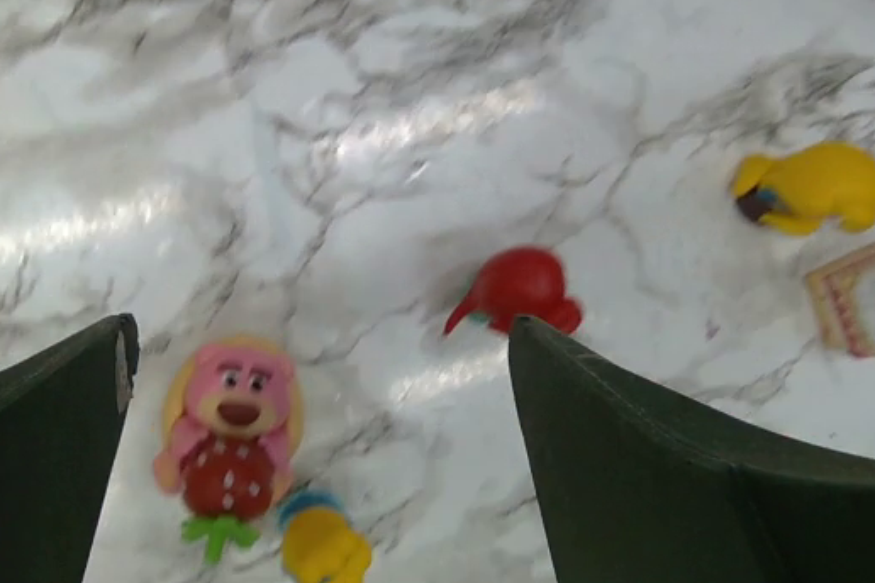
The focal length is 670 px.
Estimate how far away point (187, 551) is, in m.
0.26
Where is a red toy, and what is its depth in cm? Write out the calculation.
Position in the image: (519, 283)
Opposite edges: (511, 250), (512, 321)
Apparent span = sqrt((512 - 511)^2 + (321 - 250)^2) = 71 px
Actual span: about 2.6 cm
Depth = focal length * actual span / apparent span = 670 * 2.6 / 71 = 24.5 cm
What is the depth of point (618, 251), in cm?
29.2
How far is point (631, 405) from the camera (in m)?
0.09
